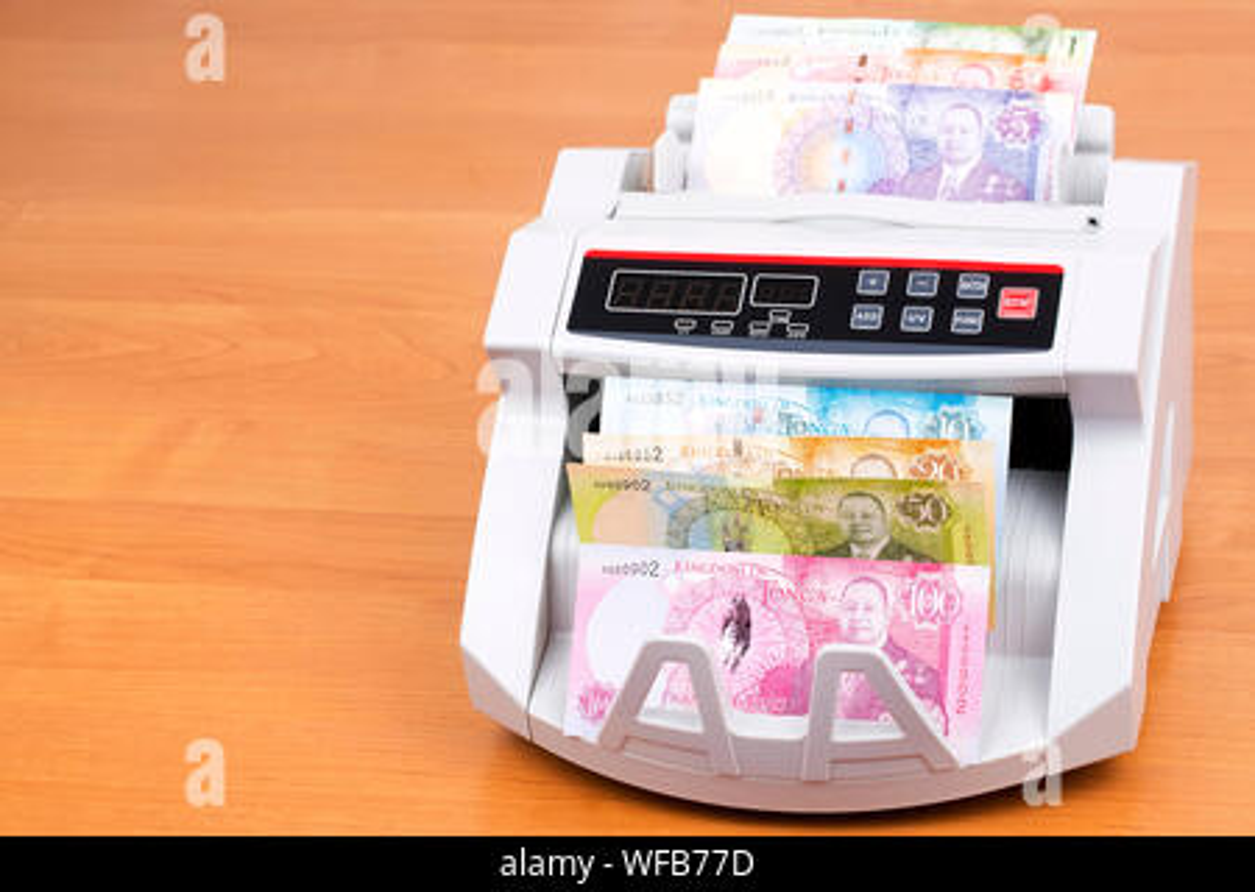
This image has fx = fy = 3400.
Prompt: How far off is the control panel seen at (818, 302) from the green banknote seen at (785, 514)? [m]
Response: around 0.077 meters

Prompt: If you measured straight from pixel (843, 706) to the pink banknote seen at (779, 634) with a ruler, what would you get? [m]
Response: around 0.033 meters

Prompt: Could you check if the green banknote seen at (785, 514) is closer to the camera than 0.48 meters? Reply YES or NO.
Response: NO

